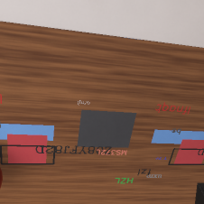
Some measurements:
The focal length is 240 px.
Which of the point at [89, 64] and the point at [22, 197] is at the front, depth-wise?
point at [89, 64]
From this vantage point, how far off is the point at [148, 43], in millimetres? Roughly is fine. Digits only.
183
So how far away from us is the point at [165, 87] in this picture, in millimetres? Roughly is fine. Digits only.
204
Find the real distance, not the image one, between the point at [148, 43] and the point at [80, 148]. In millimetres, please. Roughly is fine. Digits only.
112
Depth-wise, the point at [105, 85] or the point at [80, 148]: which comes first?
point at [105, 85]
